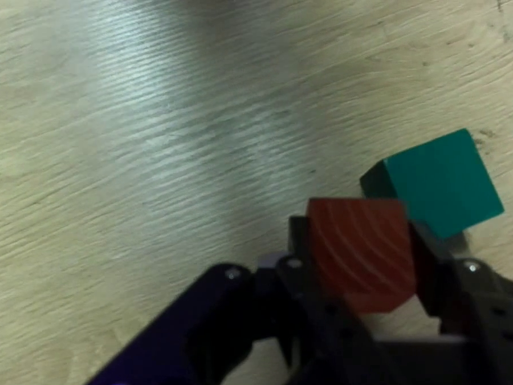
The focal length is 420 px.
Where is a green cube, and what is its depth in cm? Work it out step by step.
Location: (433, 175)
Edge pixels: (410, 148), (450, 236)
Size in the image = √((450 − 410)² + (236 − 148)²) = 97 px
Physical size ≈ 5.2 cm
Depth = focal length × physical size ÷ size in the image = 420 × 5.2 ÷ 97 = 22.5 cm
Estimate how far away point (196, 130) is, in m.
0.27
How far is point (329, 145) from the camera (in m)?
0.28
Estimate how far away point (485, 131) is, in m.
0.28
